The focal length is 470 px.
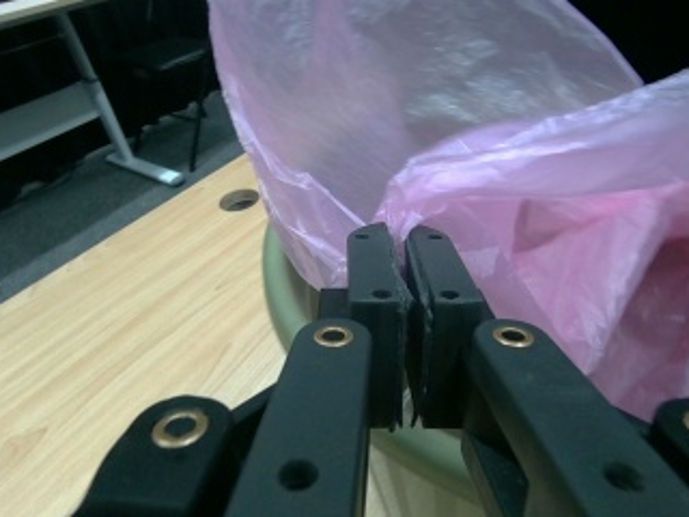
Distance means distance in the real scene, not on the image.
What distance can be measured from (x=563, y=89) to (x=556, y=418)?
144mm

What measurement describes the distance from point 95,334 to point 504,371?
43.3 centimetres

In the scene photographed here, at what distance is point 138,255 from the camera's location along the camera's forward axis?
505mm

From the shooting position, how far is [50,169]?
6.589ft

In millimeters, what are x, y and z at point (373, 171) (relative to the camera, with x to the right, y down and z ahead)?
(10, -30, 159)

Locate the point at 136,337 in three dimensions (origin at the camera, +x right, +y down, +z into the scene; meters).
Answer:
(-0.182, 0.069, 0.412)

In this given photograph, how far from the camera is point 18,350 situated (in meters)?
0.42

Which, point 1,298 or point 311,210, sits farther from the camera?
point 1,298

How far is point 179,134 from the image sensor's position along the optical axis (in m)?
2.24

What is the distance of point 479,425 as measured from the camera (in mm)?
75

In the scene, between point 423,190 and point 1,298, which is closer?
point 423,190

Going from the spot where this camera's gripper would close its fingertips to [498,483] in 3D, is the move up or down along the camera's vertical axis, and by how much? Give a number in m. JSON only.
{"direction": "down", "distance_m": 0.027}

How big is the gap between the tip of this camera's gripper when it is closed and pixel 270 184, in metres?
0.05

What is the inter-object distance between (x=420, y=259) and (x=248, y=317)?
339 mm

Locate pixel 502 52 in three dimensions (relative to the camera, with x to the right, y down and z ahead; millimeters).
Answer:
(56, -73, 164)

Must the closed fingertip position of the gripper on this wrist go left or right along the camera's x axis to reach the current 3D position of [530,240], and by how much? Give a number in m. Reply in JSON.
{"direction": "right", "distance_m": 0.050}

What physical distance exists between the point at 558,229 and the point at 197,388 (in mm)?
300

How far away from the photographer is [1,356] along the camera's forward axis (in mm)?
413

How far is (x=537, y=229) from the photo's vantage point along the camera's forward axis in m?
0.16

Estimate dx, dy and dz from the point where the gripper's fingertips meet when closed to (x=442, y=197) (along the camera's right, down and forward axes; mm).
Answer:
(14, -24, 18)

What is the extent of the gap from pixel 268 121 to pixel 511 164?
0.08 metres

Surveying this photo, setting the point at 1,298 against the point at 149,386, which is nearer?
the point at 149,386

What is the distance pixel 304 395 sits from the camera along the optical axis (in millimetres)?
62

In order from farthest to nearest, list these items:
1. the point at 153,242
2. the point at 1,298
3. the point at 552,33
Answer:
the point at 1,298
the point at 153,242
the point at 552,33

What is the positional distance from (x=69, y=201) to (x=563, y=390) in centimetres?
220.7

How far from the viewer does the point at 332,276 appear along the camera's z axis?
4.63 inches

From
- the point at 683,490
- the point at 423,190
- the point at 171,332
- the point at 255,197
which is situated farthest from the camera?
the point at 255,197
